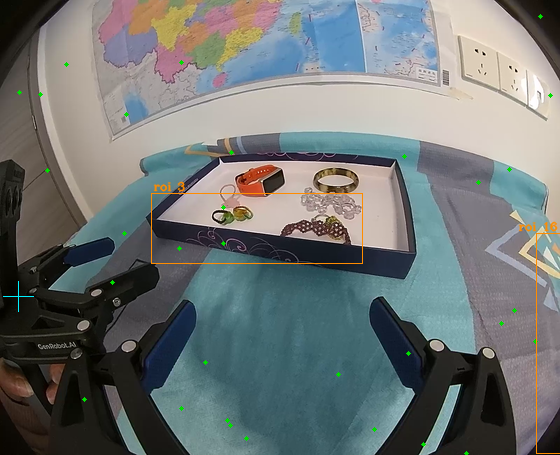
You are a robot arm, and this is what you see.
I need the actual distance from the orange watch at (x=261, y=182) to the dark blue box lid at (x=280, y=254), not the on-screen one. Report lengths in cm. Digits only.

11.5

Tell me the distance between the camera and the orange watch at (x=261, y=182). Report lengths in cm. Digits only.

26.0

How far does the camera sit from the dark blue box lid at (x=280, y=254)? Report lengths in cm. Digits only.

18.6

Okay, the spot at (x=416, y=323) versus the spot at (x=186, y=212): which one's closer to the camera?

spot at (x=416, y=323)

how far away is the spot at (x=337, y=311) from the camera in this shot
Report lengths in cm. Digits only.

14.8

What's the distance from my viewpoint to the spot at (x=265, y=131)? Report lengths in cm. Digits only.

38.2

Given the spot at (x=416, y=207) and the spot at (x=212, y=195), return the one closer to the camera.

spot at (x=416, y=207)

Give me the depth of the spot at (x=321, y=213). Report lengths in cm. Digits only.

23.4

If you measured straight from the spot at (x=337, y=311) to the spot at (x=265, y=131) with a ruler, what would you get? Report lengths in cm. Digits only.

36.2

